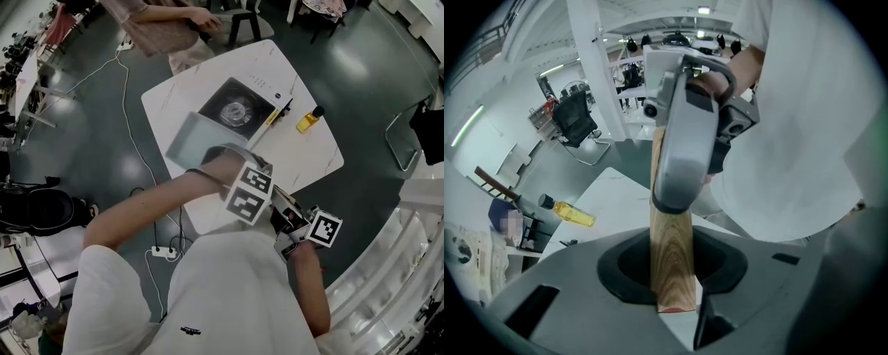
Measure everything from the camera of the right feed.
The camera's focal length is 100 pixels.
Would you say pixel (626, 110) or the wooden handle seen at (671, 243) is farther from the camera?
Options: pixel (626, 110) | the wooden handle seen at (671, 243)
pixel (626, 110)
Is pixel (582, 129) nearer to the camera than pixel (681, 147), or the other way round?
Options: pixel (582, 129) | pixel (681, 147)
pixel (681, 147)
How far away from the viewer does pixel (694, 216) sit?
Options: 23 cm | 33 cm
33 cm
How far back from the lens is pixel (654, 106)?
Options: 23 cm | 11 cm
11 cm
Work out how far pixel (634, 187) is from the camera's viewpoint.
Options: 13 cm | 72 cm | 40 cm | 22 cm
40 cm
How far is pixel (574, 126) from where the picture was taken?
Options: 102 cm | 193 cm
102 cm
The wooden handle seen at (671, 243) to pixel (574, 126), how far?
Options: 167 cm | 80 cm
167 cm
